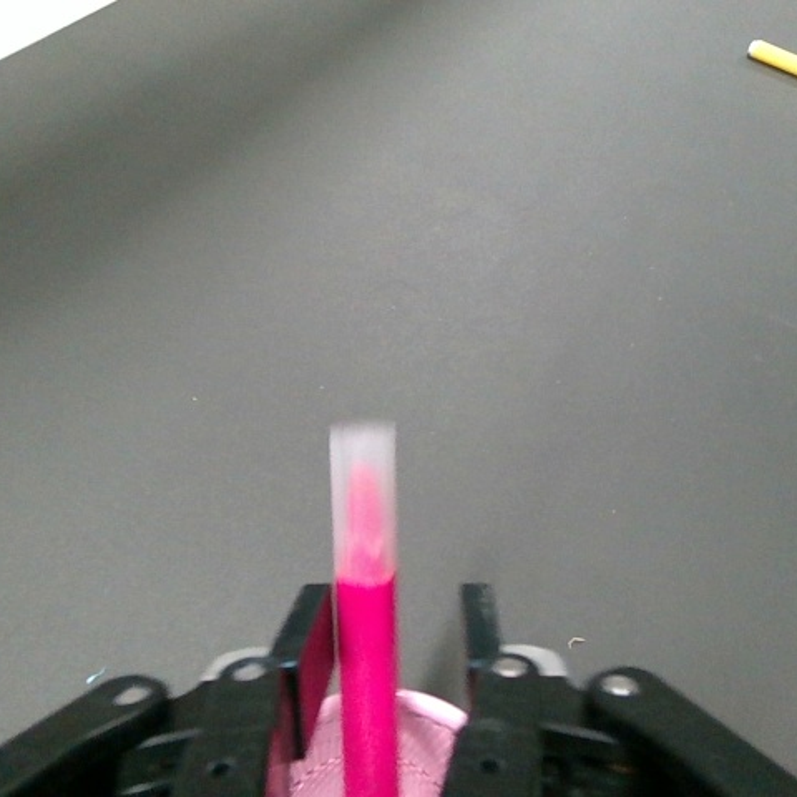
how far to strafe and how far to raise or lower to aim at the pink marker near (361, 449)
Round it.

To center the pink marker on the tool axis, the gripper moves 1 in left and 1 in up.

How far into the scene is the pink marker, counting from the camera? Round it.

Looking through the camera, the pink marker is about 12 in away.

